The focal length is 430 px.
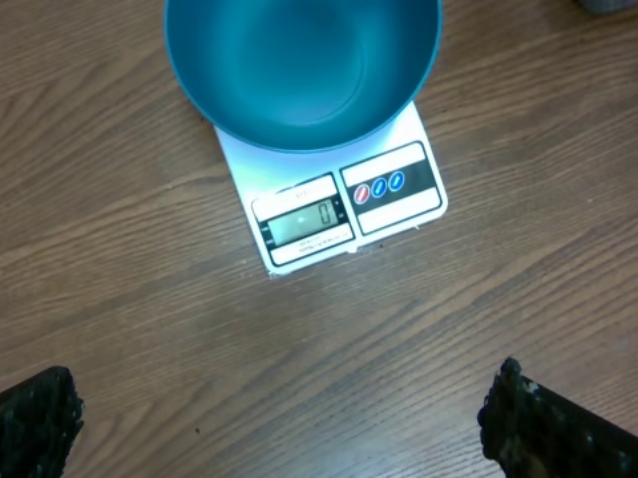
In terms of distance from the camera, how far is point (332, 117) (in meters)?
0.330

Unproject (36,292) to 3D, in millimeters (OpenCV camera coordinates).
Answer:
(-234, 45, 341)

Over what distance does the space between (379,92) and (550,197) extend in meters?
0.171

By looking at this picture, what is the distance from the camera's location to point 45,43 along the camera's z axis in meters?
0.352

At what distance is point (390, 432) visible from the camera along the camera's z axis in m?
0.351

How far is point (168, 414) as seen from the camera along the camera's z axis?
342mm

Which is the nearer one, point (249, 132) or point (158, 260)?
point (249, 132)

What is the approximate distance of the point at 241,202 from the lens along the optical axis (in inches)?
13.90

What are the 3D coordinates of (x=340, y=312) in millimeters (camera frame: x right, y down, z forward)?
(17, 60, 353)

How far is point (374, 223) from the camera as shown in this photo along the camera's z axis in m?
0.342

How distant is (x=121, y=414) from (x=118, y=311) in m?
0.085

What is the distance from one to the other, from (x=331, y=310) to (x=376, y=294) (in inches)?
1.53

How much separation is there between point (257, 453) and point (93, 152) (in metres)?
0.283

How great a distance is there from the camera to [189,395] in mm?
344

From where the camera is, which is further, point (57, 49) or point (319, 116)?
point (57, 49)

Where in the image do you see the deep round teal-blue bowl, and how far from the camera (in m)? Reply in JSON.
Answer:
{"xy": [302, 67], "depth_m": 0.329}

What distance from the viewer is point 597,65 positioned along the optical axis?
1.223ft
